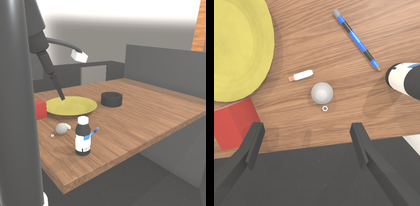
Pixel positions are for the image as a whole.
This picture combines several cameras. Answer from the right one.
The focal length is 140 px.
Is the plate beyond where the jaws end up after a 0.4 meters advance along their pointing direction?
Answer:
no
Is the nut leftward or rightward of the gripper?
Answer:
right
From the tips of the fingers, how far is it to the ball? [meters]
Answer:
0.113
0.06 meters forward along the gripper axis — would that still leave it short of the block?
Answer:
yes
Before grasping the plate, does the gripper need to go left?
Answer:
yes
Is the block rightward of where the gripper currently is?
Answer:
no
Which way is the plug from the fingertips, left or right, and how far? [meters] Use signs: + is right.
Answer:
-0.013
